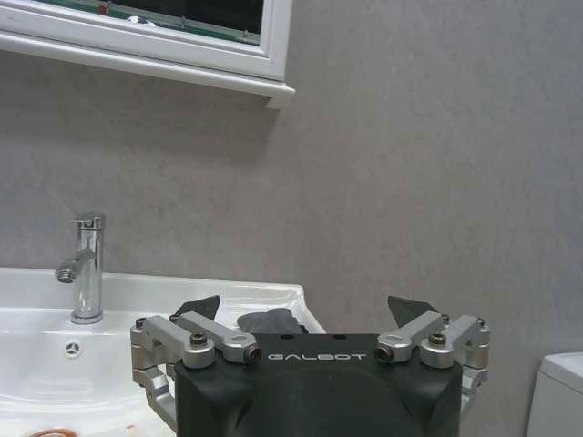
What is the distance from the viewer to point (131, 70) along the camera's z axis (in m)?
0.56

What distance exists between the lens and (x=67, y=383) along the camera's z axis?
1.809 feet

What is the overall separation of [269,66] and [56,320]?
1.863ft

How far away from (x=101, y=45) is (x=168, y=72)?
0.10 meters

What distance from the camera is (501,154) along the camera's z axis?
0.84m

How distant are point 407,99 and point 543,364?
2.480ft

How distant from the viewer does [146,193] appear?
0.68m

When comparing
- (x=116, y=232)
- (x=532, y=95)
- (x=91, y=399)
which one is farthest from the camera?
(x=532, y=95)

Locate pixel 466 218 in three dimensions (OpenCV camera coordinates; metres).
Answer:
(0.428, -0.007, 0.840)

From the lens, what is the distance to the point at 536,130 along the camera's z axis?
857 millimetres

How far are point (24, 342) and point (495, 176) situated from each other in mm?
1003

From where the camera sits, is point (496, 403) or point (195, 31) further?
point (496, 403)

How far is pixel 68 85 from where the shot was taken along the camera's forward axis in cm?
63.3

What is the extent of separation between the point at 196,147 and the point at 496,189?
70.6cm

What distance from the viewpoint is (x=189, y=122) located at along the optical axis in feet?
2.25

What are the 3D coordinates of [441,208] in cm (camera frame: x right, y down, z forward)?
(35.9, -3.0, 82.3)

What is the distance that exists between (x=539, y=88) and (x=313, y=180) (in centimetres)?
60.9

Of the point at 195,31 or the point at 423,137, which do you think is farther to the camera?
the point at 423,137

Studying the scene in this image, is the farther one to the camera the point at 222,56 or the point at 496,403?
the point at 496,403

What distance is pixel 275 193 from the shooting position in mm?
736

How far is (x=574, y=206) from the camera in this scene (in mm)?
903

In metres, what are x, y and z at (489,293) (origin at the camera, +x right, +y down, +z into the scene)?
(0.504, 0.182, 0.875)

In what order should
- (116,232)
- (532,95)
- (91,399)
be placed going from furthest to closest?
(532,95), (116,232), (91,399)
